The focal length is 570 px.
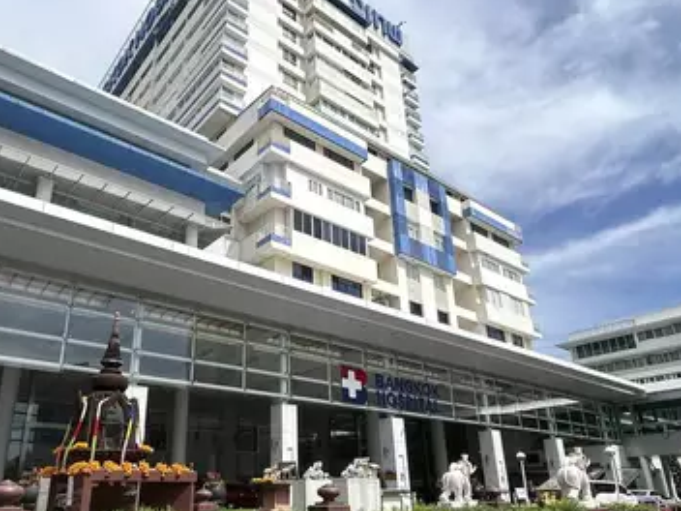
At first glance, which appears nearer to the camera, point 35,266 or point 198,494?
point 198,494

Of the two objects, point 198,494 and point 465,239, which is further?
point 465,239

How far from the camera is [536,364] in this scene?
102 feet

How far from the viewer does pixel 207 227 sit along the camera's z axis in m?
26.5

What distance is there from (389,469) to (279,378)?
7041 millimetres

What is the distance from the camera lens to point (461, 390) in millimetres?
29961

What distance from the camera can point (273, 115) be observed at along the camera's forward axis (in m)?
34.4

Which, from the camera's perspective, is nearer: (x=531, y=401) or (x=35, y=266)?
(x=35, y=266)

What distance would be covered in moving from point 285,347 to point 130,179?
10112 mm

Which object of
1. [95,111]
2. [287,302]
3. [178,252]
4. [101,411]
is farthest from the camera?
[95,111]

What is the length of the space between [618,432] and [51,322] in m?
39.5

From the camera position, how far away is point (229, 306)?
21.0 metres

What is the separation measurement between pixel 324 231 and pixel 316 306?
44.0ft

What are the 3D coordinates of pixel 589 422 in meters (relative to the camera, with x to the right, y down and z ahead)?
(16.67, 11.34, 39.09)

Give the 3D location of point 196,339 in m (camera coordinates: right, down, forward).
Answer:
(-5.20, 3.02, 19.96)

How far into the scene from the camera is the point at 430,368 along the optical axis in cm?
2862

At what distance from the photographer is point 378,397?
25.3 metres

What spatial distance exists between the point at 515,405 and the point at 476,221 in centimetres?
1936

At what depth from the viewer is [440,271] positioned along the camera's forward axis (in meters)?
43.6

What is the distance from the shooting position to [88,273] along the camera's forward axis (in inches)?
696

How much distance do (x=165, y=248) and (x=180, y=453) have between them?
9.22m

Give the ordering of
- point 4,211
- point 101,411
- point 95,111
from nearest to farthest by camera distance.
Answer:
point 101,411 → point 4,211 → point 95,111

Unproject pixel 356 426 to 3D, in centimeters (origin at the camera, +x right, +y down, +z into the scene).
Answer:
(88, 1008, 3321)
